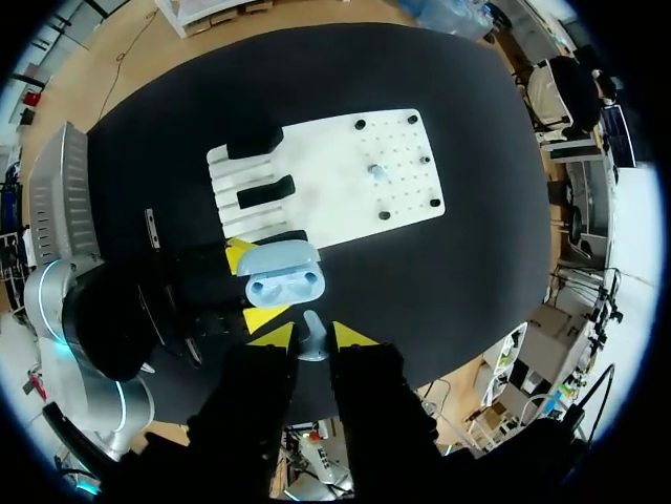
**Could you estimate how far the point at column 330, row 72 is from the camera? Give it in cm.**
~24.1 centimetres.

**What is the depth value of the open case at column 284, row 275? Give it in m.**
~0.131 metres.

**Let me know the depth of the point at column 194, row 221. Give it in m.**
~0.254 metres.

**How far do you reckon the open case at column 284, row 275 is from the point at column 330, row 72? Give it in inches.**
~11.1 inches.

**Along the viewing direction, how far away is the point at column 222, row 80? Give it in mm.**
~227 millimetres.

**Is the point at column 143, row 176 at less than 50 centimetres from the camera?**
Yep.

